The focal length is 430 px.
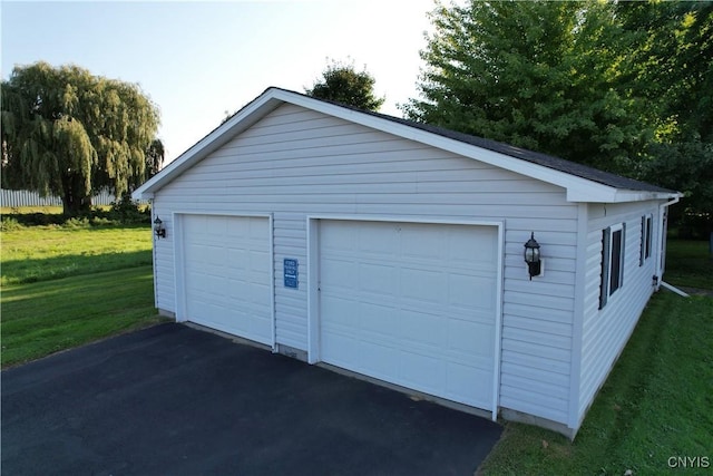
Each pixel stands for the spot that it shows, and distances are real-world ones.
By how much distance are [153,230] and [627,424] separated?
8.46m

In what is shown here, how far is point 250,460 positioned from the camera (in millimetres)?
4055

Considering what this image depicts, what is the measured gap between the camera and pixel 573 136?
50.4 feet

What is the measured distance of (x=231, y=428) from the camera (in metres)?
4.64

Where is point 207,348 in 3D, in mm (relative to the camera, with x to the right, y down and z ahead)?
(-2468, 1830, 7152)

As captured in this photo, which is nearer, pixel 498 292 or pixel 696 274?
pixel 498 292

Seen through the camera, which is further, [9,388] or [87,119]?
[87,119]

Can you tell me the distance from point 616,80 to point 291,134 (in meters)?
15.0

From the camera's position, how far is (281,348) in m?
6.85

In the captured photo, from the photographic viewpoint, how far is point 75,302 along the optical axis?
32.4ft

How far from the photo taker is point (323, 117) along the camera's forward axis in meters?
6.02

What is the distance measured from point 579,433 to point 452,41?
17.5 m

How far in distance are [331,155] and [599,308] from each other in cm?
383

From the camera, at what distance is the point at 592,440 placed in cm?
427

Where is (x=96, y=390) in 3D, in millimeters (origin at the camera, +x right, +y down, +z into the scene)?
(-3373, 1979, 5590)

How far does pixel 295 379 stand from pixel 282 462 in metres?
1.86

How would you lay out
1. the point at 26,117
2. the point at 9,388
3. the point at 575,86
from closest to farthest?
the point at 9,388
the point at 575,86
the point at 26,117

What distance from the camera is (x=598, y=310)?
192 inches

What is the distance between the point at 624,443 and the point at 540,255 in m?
2.00

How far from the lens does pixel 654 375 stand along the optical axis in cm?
589

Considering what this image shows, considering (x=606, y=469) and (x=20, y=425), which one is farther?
(x=20, y=425)

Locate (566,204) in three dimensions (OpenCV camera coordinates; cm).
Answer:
(204, -32, 418)

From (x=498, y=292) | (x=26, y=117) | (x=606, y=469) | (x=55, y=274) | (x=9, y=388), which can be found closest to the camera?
(x=606, y=469)
